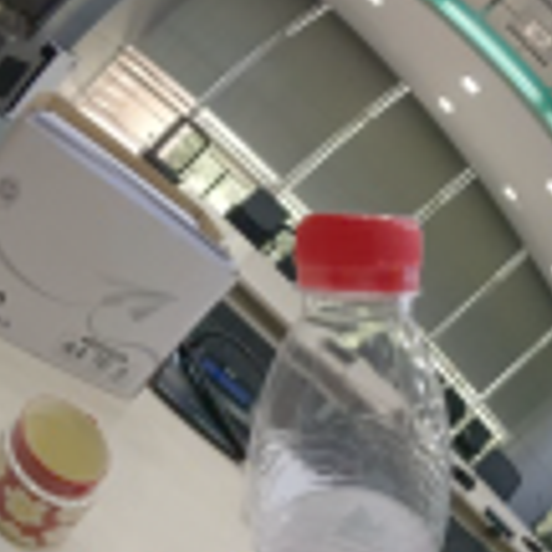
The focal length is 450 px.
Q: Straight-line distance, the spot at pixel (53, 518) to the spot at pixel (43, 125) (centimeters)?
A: Around 32.9 cm, point to point.
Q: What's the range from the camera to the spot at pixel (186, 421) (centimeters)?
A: Roughly 60.9 cm.
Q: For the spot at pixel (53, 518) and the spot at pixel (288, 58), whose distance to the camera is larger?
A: It would be the spot at pixel (288, 58).
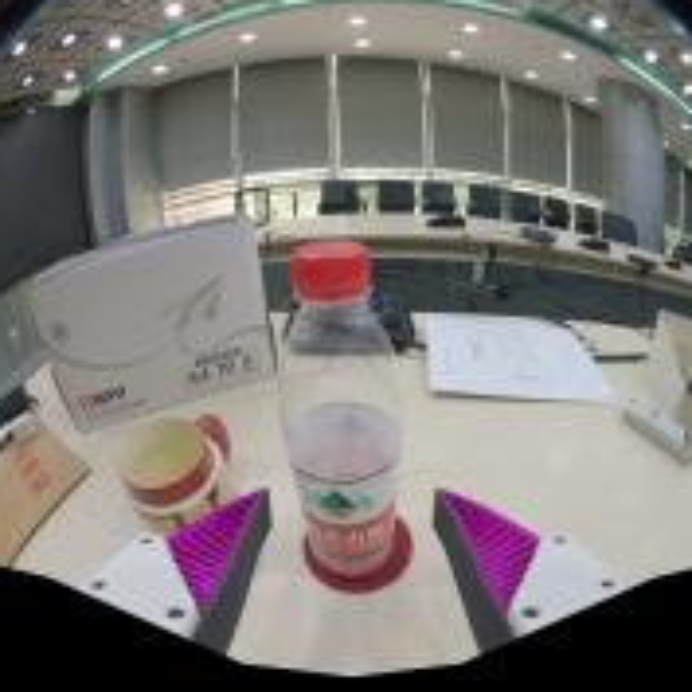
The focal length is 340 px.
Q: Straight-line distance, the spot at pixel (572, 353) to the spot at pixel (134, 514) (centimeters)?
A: Around 65.2 cm, point to point.
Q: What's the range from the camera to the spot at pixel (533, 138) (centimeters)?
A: Roughly 415.1 cm.
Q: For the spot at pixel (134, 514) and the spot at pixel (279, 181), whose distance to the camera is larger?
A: It would be the spot at pixel (279, 181).
